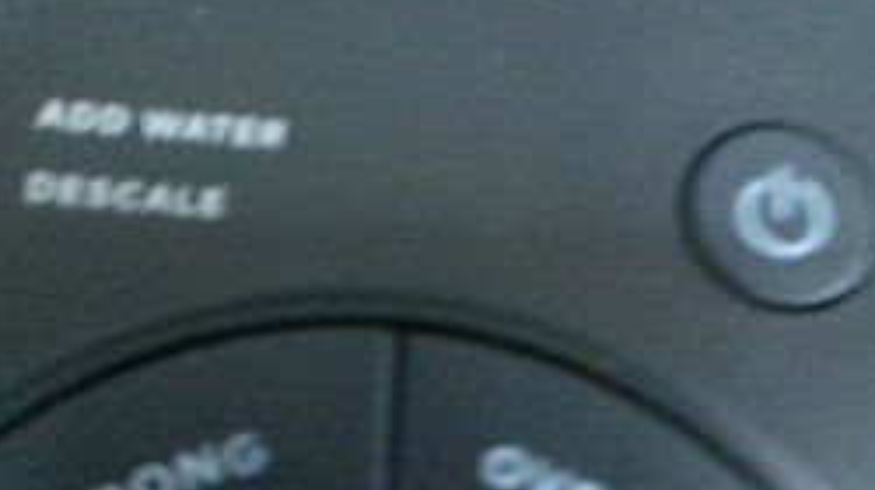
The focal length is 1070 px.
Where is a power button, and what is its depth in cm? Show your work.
Pixel: (785, 215)
Edge pixels: (785, 131), (785, 306)
Apparent size = 306 − 131 = 175 px
Real size ≈ 1.1 cm
Depth = focal length × real size / apparent size = 1070 × 1.1 / 175 = 6.7 cm
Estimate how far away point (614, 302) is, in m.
0.064
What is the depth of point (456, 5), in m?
0.069
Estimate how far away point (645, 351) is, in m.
0.064
